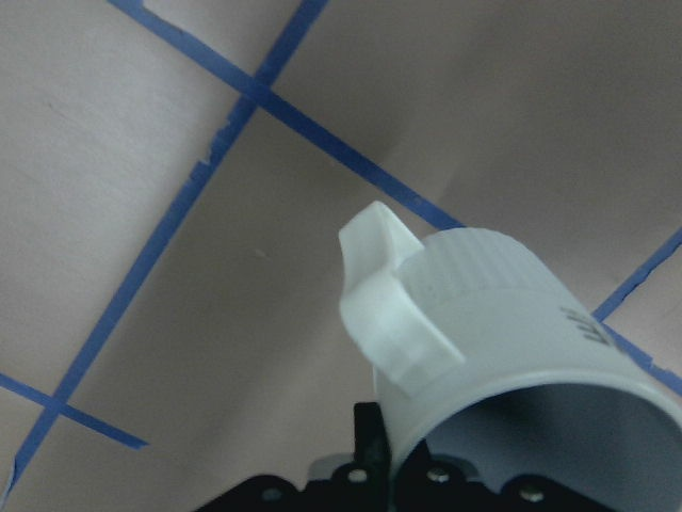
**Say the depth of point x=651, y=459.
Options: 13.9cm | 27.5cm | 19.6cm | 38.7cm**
13.9cm

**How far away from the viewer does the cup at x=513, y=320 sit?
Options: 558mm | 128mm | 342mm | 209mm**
128mm

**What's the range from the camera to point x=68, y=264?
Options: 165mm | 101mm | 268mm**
268mm

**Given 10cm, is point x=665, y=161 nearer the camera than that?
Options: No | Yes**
No

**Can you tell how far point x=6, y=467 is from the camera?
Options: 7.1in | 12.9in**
12.9in

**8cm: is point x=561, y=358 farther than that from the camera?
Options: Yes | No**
Yes

